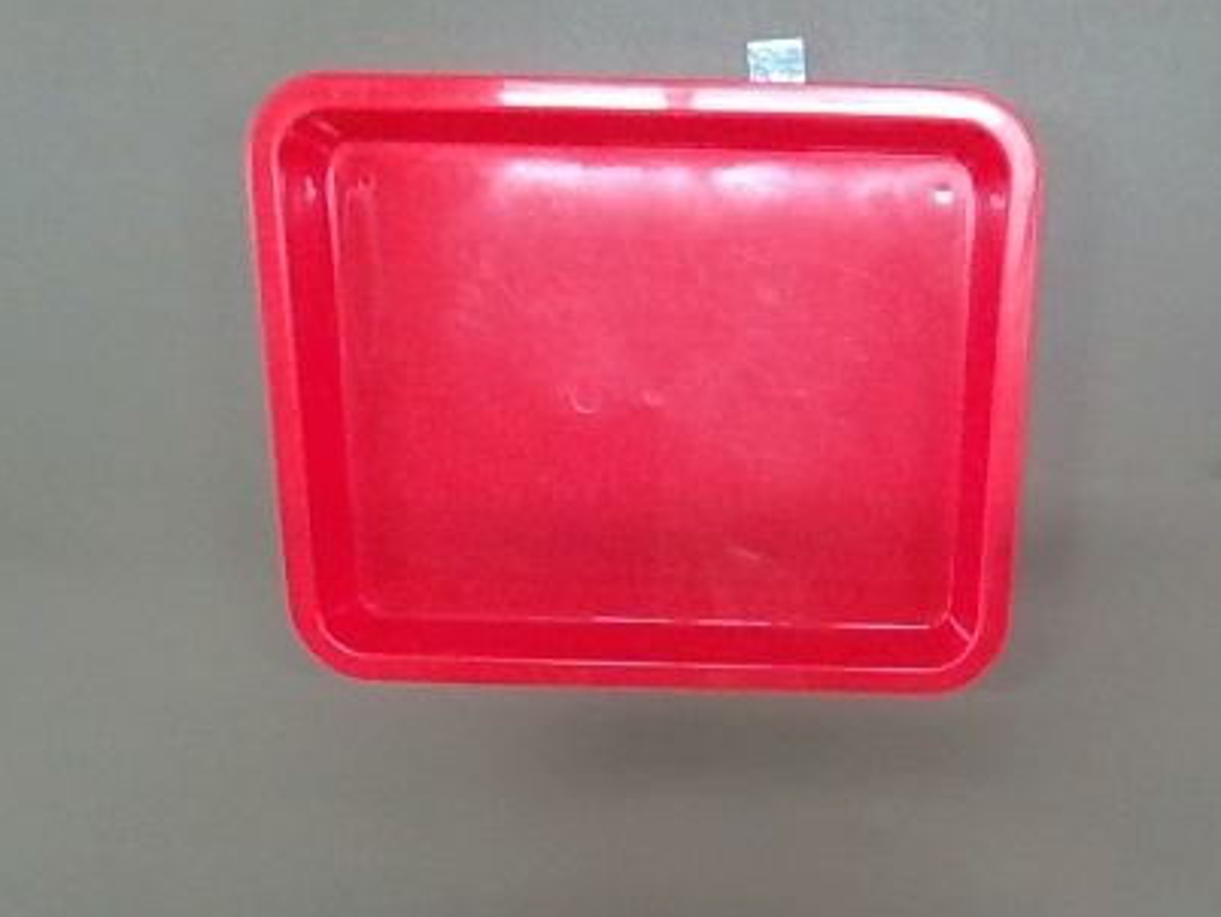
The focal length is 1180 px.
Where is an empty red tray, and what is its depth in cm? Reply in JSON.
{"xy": [645, 378], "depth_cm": 53.6}
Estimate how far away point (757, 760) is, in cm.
58.9
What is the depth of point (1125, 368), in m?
0.537
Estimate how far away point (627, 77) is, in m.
0.486
